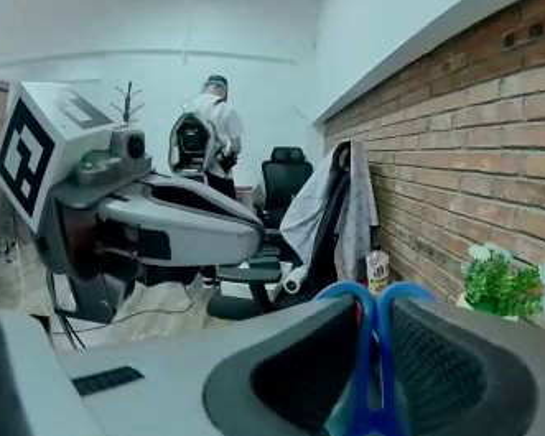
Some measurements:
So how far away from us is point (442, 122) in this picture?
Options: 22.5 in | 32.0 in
22.5 in
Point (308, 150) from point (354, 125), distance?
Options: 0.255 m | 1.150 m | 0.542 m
1.150 m
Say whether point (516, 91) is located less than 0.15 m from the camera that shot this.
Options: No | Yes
No
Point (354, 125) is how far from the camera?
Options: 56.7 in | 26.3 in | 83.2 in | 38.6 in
56.7 in
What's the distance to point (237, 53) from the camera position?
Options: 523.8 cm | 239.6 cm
239.6 cm
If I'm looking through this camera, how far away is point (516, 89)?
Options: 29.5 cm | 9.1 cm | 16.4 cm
29.5 cm
